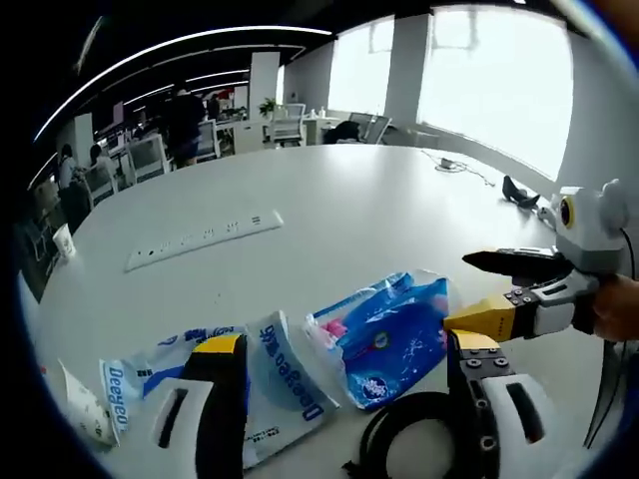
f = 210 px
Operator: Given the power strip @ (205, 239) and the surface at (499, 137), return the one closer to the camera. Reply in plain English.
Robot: Looking at the power strip @ (205, 239) and the surface at (499, 137), what sits nearer the lens is the power strip @ (205, 239).
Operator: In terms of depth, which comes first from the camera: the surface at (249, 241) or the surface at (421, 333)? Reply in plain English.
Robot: Of the two, the surface at (249, 241) and the surface at (421, 333), the one nearest the camera is the surface at (421, 333).
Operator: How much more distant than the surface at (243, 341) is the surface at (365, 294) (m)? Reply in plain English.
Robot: The extra depth of the surface at (365, 294) over the surface at (243, 341) is 0.120 m.
